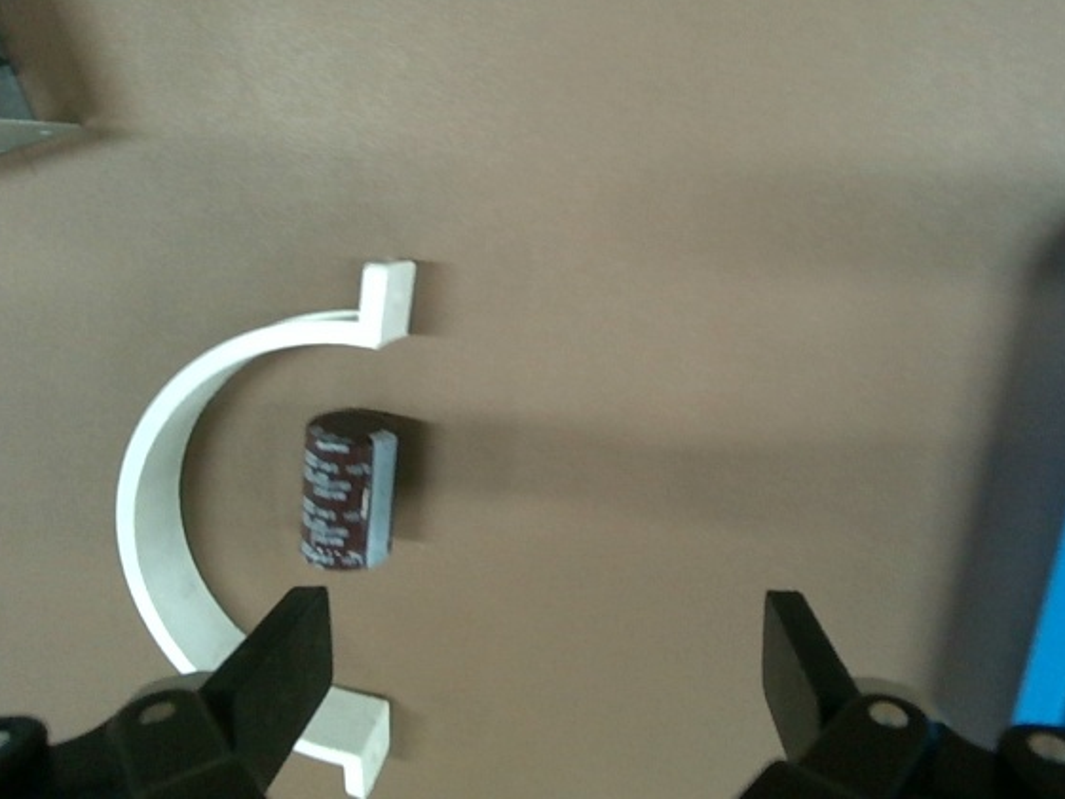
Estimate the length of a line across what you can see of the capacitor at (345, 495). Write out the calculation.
Actual size ≈ 2.8 cm
Opposite edges: (305, 493), (394, 499)
Size in the image = √((394 - 305)² + (499 - 493)²) = 89 px
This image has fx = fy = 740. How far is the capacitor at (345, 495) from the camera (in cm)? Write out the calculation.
Distance = focal length · actual size / size in the image = 740 · 2.8 / 89 = 23.3 cm
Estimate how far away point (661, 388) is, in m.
0.244
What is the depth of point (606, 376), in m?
0.245
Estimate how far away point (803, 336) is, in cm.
23.6
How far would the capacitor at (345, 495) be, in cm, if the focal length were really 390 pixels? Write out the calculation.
Distance = focal length · actual size / size in the image = 390 · 2.8 / 89 = 12.3 cm
